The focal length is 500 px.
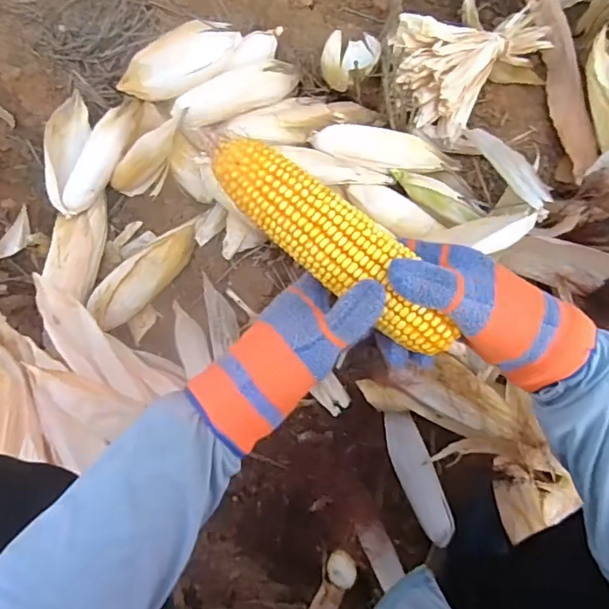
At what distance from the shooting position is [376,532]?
696 mm

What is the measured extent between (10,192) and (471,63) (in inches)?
33.66

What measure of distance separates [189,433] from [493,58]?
0.776 metres

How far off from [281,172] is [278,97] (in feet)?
1.785

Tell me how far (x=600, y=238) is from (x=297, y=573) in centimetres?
58.0

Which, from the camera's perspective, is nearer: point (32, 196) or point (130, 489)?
point (130, 489)

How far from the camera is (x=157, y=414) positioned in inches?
11.48

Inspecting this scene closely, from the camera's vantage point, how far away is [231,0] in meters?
0.903

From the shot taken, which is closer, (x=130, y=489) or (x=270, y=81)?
(x=130, y=489)

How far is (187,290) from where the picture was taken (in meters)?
0.824

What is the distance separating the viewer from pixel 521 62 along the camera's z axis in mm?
806

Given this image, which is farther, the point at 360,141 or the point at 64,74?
the point at 64,74

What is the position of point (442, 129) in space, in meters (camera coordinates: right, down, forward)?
(0.229, -0.292, 0.810)

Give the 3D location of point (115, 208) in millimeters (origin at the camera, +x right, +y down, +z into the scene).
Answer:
(-342, -174, 870)

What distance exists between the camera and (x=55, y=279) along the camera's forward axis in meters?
0.764

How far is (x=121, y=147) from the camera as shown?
81.7 centimetres

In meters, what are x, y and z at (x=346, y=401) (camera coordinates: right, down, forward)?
(0.061, 0.139, 0.753)

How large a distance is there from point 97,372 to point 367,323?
21.37 inches

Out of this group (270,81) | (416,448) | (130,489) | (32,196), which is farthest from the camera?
(32,196)

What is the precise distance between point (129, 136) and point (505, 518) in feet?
2.560

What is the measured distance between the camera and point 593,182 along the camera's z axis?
651 mm

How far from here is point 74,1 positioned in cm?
95.4

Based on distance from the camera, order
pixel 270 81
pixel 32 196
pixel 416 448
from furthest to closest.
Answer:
pixel 32 196
pixel 270 81
pixel 416 448
